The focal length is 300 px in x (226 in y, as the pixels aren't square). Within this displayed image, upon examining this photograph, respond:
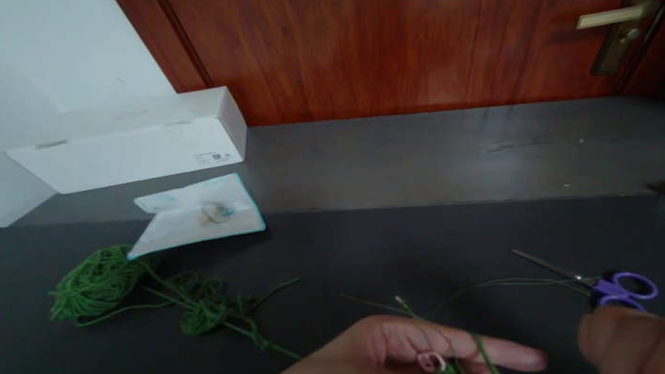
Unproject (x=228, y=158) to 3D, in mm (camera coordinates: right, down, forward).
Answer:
(-198, -75, 592)

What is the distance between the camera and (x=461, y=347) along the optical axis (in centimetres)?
14.8

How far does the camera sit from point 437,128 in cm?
60.6

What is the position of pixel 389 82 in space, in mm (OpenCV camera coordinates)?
(132, -317, 673)

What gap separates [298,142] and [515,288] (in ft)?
1.734

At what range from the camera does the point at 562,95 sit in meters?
0.647

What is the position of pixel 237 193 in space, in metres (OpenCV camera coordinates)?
(-0.149, 0.013, 0.486)

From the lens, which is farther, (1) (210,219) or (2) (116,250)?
(1) (210,219)

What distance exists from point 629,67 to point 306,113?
2.329ft

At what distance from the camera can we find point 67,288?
329mm

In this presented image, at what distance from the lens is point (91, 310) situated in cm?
33.2

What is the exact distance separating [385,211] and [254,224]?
0.184m

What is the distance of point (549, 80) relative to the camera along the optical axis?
629 mm

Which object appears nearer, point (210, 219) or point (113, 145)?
point (210, 219)

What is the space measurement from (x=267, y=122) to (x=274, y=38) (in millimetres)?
248

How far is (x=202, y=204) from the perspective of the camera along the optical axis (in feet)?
1.490

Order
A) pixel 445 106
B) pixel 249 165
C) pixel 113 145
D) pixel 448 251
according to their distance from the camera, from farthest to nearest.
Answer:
pixel 445 106, pixel 249 165, pixel 113 145, pixel 448 251

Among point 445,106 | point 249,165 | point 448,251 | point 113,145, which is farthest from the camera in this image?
point 445,106

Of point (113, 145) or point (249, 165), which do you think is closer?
point (113, 145)

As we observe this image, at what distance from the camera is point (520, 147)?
497 mm

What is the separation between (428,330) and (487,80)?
0.706 meters

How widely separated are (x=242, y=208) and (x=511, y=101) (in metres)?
0.678

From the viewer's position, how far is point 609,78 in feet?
1.978
